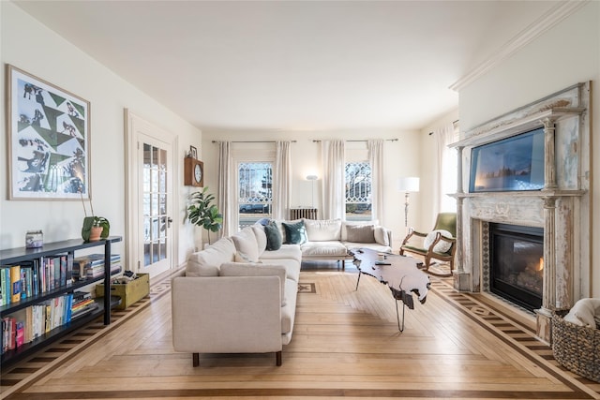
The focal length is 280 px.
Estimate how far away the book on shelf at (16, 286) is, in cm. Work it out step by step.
Endpoints: (15, 265), (15, 302)
Physical span ≈ 26.1 cm
Apparent span = 302 − 265 = 37 px
Distance from the camera = focal length × physical span ÷ apparent span = 280 × 26.1 ÷ 37 = 197.5 cm
